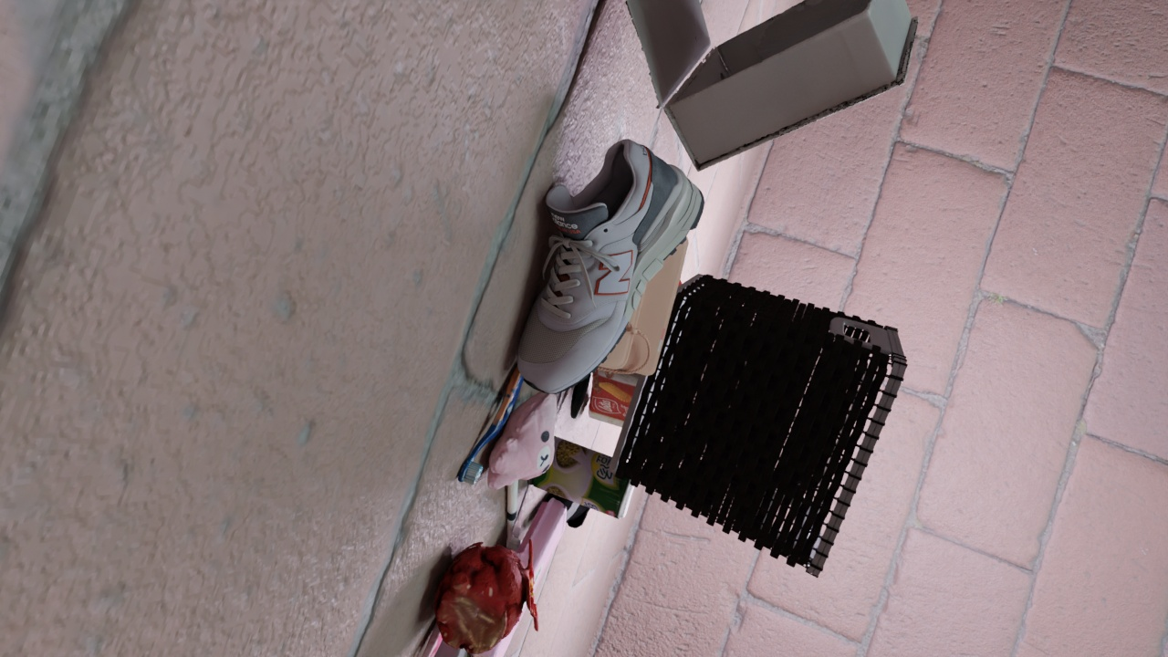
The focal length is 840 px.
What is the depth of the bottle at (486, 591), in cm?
77.2
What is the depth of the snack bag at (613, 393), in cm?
112.2
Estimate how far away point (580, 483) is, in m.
0.971
